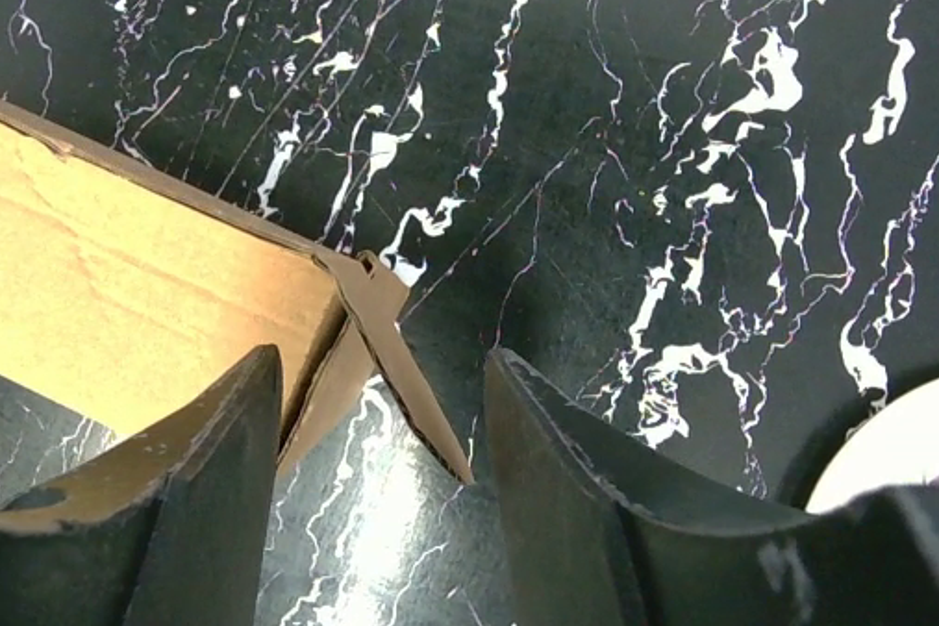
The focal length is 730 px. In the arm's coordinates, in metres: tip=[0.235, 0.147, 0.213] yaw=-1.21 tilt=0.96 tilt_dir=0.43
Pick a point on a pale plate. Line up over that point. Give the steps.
Pale plate: pixel (919, 441)
Going straight down, the gripper lands at: (426, 340)
Gap right in the image ≈ 0.216 m
Gap up in the image ≈ -0.046 m
Image right, in the arm's axes = (cos(yaw), sin(yaw)) = (cos(-1.21), sin(-1.21)) = (0.353, -0.936)
Image up, in the arm's axes = (-sin(yaw), cos(yaw)) = (0.936, 0.353)
Move = gap right × image right + gap up × image up = 0.216 × (0.353, -0.936) + (-0.046) × (0.936, 0.353) = (0.033, -0.218) m
Target = tip + move = (0.235, 0.147) + (0.033, -0.218) = (0.268, -0.071) m
Distance to move = √(0.033² + (-0.218)²) = 0.220 m
Already lined up (within 0.02 m)? 0.220 ≥ 0.02, so no
